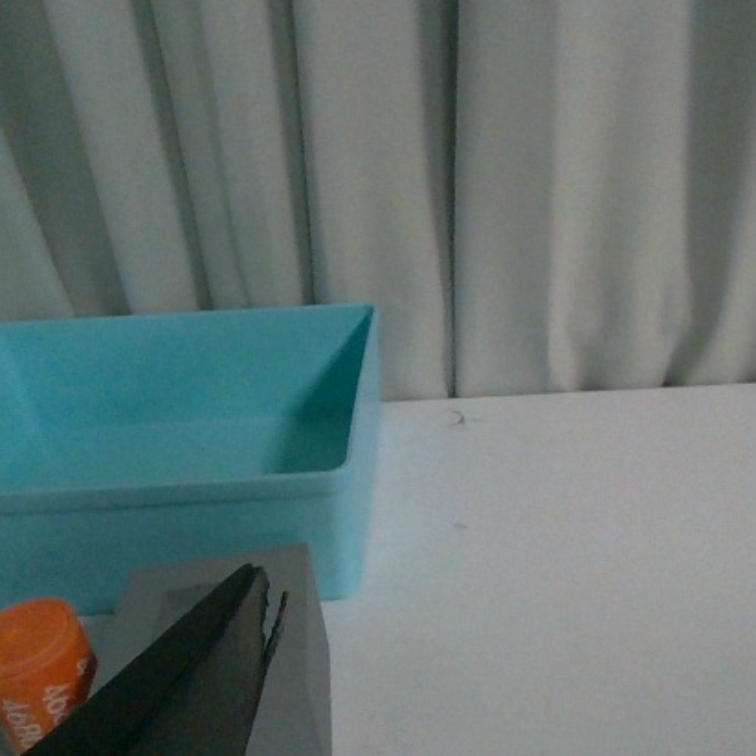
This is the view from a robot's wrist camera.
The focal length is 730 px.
From the camera's view, which side of the gray cube @ 287,755 faces away from the orange cylinder @ 26,659, left or right, so a sideways reach there won't hit the orange cylinder @ 26,659? Right
Reading across the image the way English is read, which one comes later, the gray cube @ 287,755 or the orange cylinder @ 26,659? The gray cube
